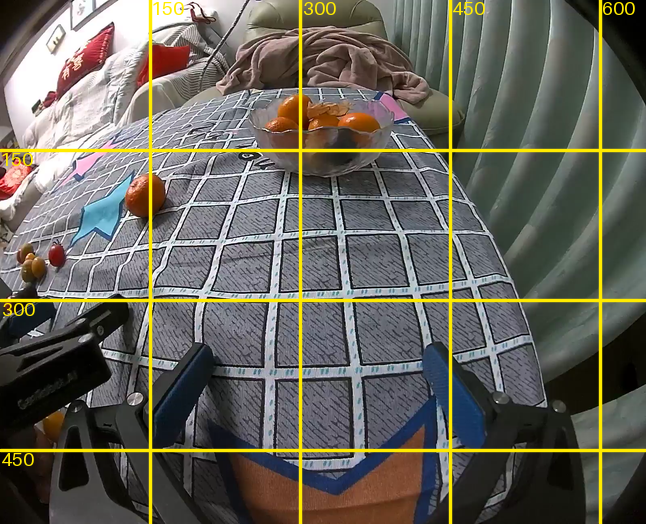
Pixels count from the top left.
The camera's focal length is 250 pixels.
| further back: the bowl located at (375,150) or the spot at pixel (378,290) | the bowl located at (375,150) |
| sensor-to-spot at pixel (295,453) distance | 8.6 cm |
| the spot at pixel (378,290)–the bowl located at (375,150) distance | 11.6 cm |
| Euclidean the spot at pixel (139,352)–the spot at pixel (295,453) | 9.9 cm |
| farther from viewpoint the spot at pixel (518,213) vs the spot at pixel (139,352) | the spot at pixel (518,213) |
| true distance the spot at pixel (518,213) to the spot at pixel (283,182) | 60.8 cm |
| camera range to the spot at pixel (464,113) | 59.7 cm |
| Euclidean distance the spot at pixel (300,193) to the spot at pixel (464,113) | 81.8 cm |
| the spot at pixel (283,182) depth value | 19.3 cm |
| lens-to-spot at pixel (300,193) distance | 18.4 cm |
